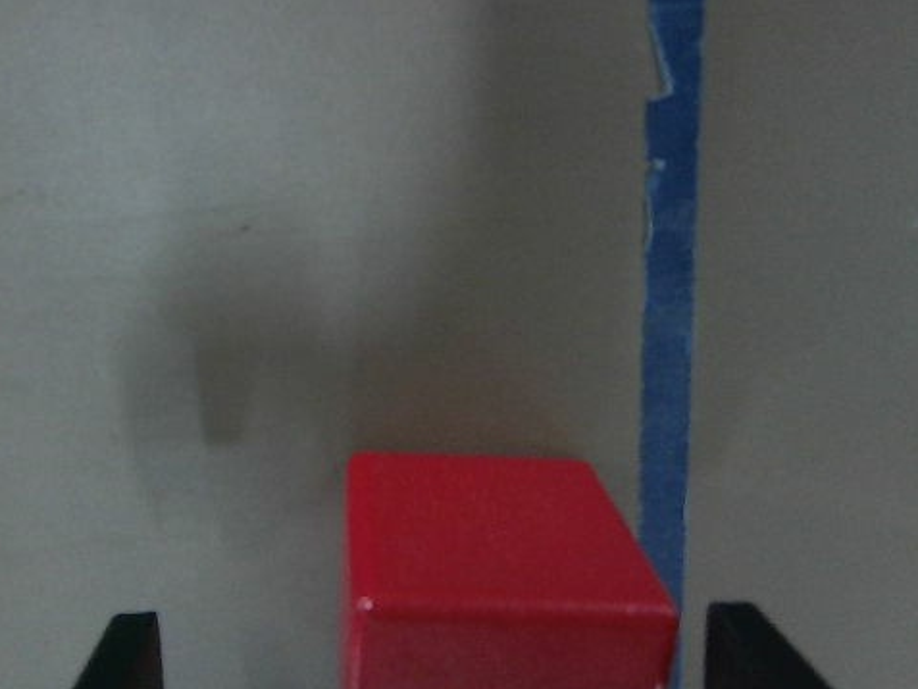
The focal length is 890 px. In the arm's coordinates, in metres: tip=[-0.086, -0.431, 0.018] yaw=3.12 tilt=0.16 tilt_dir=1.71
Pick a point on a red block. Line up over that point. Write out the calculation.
Red block: at (512, 620)
Spot straight below the gripper: (426, 627)
Error right in the picture: about 0.012 m
Error up in the picture: about 0.016 m
Picture right, in the arm's axes = (cos(yaw), sin(yaw)) = (cos(3.12), sin(3.12)) = (-1.000, 0.022)
Picture up, in the arm's axes = (-sin(yaw), cos(yaw)) = (-0.022, -1.000)
Move = error right * picture right + error up * picture up = 0.012 * (-1.000, 0.022) + 0.016 * (-0.022, -1.000) = (-0.012, -0.016) m
Goal = tip + move = (-0.086, -0.431) + (-0.012, -0.016) = (-0.098, -0.447) m
Length of the move = sqrt((-0.012)^2 + (-0.016)^2) = 0.02000 m
Lined up before the move (within 0.02 m)? 0.02000 >= 0.02, so no
